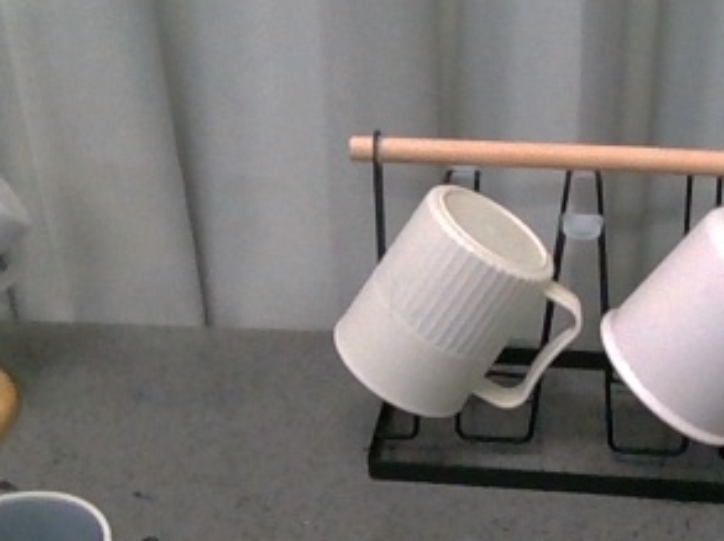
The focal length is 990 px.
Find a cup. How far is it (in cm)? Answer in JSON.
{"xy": [463, 277], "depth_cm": 47.0}
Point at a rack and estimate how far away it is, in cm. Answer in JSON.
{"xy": [584, 438], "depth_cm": 58.9}
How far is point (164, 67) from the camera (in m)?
0.622
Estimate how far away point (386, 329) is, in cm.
49.2
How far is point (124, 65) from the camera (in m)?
0.600
